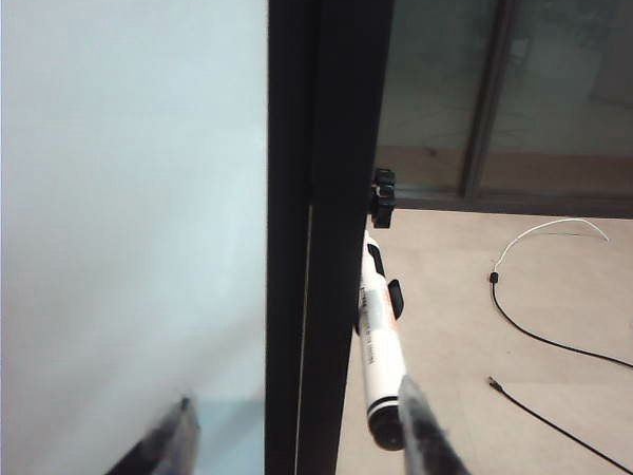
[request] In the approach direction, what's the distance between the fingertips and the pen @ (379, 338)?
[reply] Around 67 mm
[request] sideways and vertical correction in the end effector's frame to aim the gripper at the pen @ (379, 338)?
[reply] 21 mm right; 48 mm down
